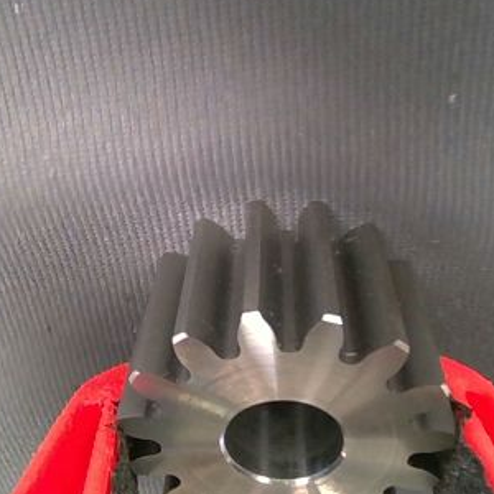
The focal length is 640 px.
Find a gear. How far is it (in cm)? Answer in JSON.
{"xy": [279, 354], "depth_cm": 7.2}
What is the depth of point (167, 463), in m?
0.083
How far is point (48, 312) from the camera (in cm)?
10.2
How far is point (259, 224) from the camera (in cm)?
8.5
